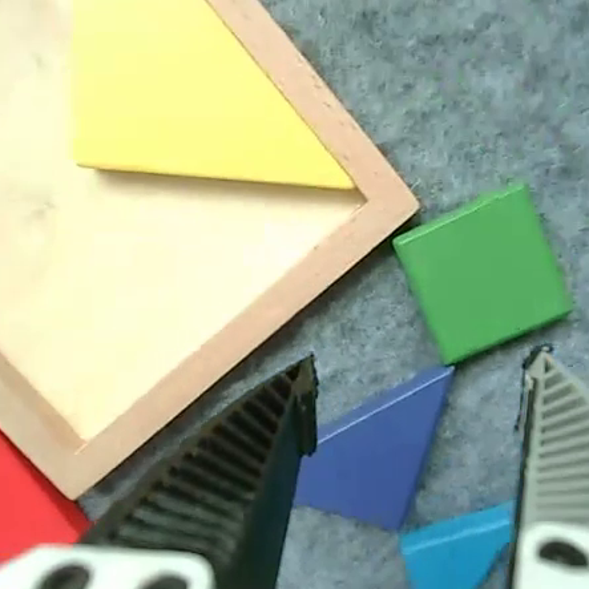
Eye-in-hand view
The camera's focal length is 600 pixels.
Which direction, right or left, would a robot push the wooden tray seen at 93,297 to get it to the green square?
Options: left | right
right

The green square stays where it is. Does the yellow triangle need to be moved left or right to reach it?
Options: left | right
right

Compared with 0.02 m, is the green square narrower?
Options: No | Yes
No

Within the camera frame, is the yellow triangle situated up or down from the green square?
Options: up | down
up

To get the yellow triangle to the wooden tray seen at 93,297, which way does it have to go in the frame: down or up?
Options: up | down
down

